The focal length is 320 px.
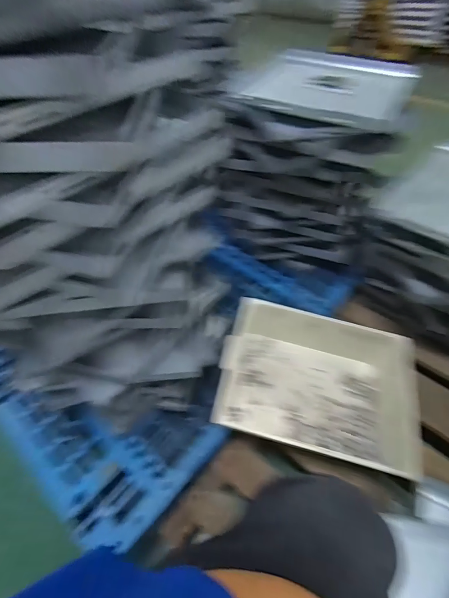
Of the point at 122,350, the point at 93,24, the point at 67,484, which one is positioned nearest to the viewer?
the point at 93,24

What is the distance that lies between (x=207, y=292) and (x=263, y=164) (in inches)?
13.23

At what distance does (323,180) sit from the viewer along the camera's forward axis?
2.403 feet

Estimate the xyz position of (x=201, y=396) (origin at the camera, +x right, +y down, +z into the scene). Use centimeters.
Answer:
(-5.0, 20.8, 68.6)

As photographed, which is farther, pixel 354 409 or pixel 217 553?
pixel 354 409

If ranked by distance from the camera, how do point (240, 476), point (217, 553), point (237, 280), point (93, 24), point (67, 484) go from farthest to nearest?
point (237, 280) > point (240, 476) > point (67, 484) > point (217, 553) > point (93, 24)

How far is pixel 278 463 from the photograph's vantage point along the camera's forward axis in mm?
674

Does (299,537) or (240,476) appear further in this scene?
(240,476)

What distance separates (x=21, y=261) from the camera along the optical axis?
0.332 metres

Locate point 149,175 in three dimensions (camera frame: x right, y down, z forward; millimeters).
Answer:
(-93, -153, 397)

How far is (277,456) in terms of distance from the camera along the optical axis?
26.61 inches

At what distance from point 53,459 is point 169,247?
497mm

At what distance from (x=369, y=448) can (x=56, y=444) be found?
640mm

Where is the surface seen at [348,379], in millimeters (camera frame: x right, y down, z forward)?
(290, 188, 750)

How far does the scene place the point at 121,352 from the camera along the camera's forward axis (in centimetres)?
54.5

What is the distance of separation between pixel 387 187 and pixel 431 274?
0.204 metres

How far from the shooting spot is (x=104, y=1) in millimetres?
303

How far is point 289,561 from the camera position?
1.237 feet

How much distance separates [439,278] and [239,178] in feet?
1.594

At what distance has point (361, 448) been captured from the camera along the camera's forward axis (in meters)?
0.663

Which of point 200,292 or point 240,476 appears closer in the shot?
point 200,292

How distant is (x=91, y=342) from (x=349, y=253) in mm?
672

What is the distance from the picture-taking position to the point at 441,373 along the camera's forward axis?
0.822 m
